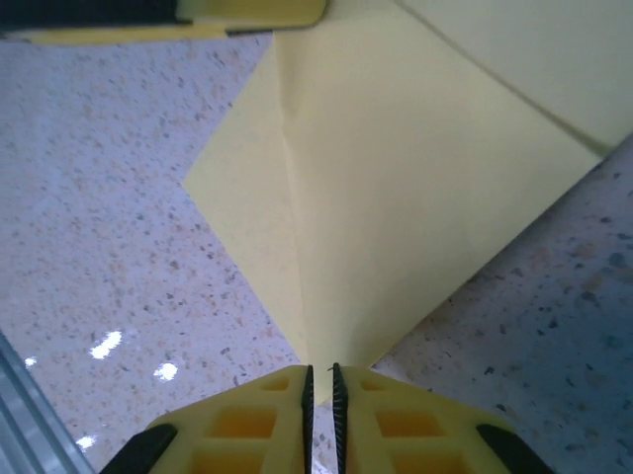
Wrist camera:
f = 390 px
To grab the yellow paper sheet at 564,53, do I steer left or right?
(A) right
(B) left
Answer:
A
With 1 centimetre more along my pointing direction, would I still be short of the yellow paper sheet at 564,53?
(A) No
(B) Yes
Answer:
B
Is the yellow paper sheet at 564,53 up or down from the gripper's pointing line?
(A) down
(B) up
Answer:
B
